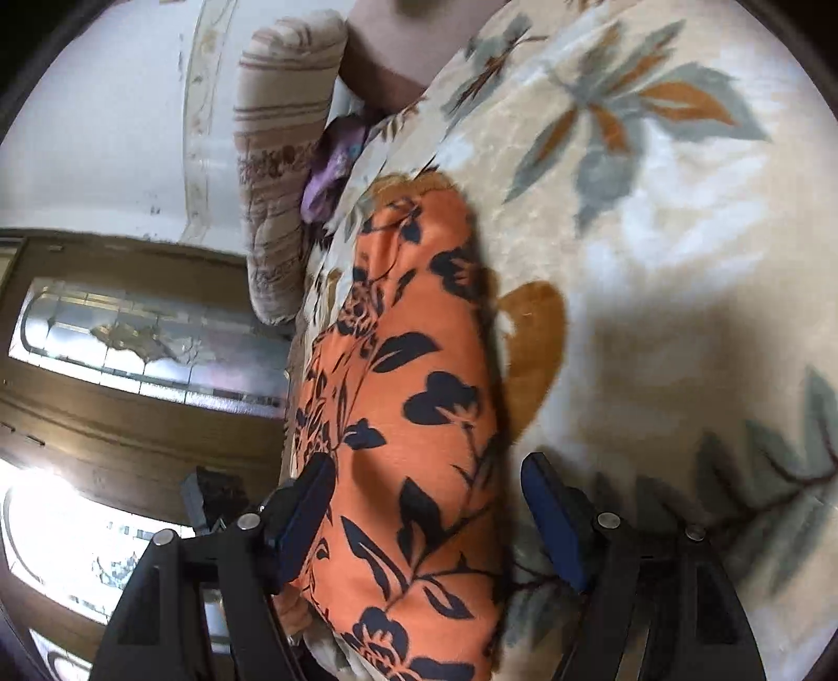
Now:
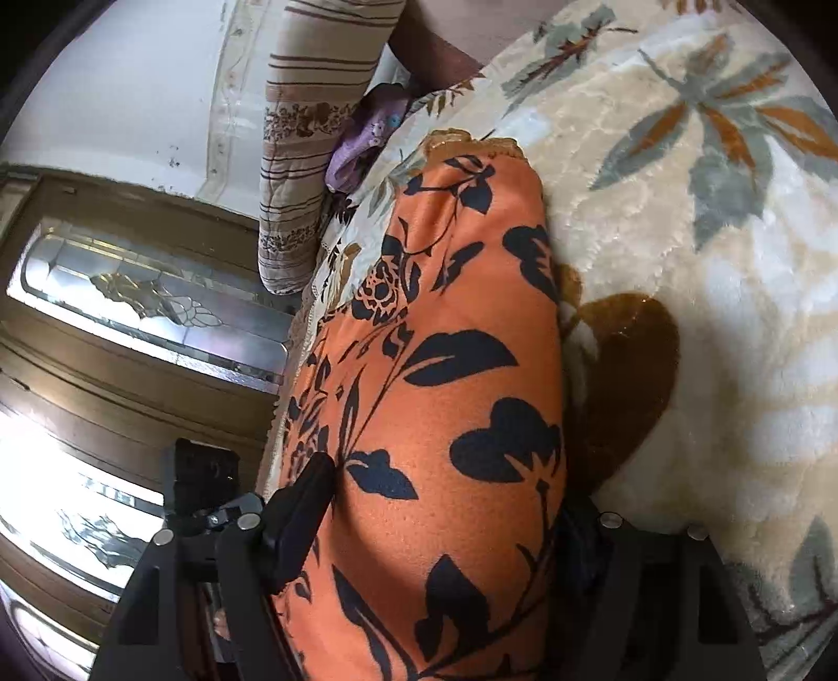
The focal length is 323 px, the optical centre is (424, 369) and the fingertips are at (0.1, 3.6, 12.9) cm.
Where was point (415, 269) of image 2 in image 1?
[379, 291]
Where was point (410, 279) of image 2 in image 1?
[377, 299]
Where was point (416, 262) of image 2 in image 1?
[378, 286]
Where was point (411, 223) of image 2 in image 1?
[370, 256]
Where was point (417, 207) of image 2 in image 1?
[372, 244]
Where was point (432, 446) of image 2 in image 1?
[392, 408]
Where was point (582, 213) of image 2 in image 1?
[498, 223]
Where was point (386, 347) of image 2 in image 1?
[362, 352]
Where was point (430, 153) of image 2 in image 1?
[377, 196]
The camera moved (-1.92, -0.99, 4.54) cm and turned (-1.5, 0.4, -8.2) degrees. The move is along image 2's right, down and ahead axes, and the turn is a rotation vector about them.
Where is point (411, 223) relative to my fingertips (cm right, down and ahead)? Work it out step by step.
In image 1: (370, 256)
Lens distortion: too large to triangulate
Depth by eye ≈ 14.3 cm
Right of the camera ≈ -0.6 cm
Down from the camera ≈ -6.9 cm
Offset = (right, down, depth) − fingertips = (-0.6, -6.9, 14.3) − (0.1, 3.6, 12.9) = (-0.7, -10.5, 1.4) cm
Is that point where the fingertips would close? no
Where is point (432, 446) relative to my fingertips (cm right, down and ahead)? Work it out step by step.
In image 1: (392, 408)
Lens distortion: small
Corrected for the turn = (392, 408) rotated by (1.5, -0.4, 8.2) degrees = (385, 394)
Disparity in y = 394 − 446 = -52 px
Pixels from centre = 394 − 369 = 25 px
Depth = (focal length × move down − pixels from centre × move ahead) / disparity = (323 × (-0.99) − 25 × 4.54) / (-52) = (-319.77 − 113.5) / (-52) = -433.27 / (-52) = 8.3 cm
Right of the camera = (x − centre x) × depth / focal length = (432 − 424) × 8.3 / 323 = 0.2 cm
Down from the camera = (y − centre y) × depth / focal length = (446 − 369) × 8.3 / 323 = 2.0 cm
Offset = (right, down, depth) − fingertips = (0.2, 2.0, 8.3) − (0.1, 3.6, 12.9) = (0.1, -1.6, -4.6) cm
Is that point where the fingertips would close? no
